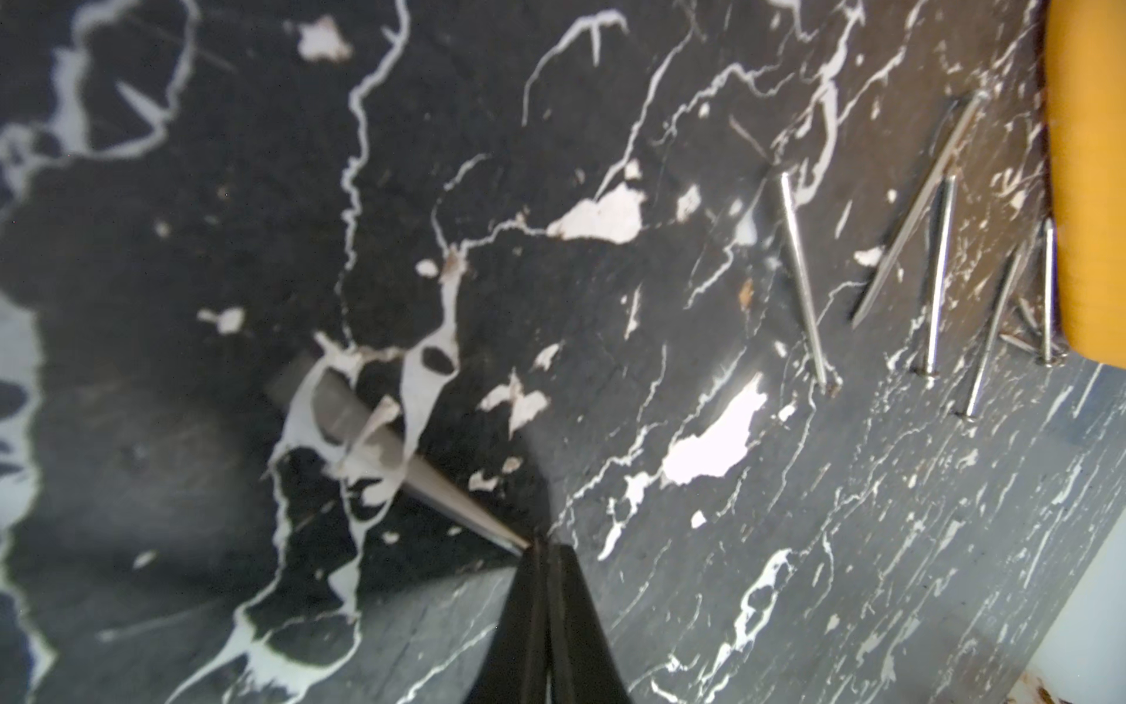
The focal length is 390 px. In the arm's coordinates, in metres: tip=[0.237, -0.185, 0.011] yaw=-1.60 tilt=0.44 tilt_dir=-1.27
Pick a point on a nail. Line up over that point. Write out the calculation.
Nail: pixel (979, 96)
Where the gripper would land: (547, 559)
Offset right in the picture ≈ 0.140 m
Offset up in the picture ≈ 0.104 m
Picture right, in the arm's axes = (cos(yaw), sin(yaw)) = (cos(-1.60), sin(-1.60)) = (-0.029, -1.000)
Picture up, in the arm's axes = (-sin(yaw), cos(yaw)) = (1.000, -0.029)
Move = offset right × picture right + offset up × picture up = 0.140 × (-0.029, -1.000) + 0.104 × (1.000, -0.029) = (0.100, -0.143) m
Target = tip + move = (0.237, -0.185) + (0.100, -0.143) = (0.337, -0.328) m
Length of the move = √(0.100² + (-0.143)²) = 0.174 m
Lined up before moving (within 0.02 m)? 0.174 ≥ 0.02, so no
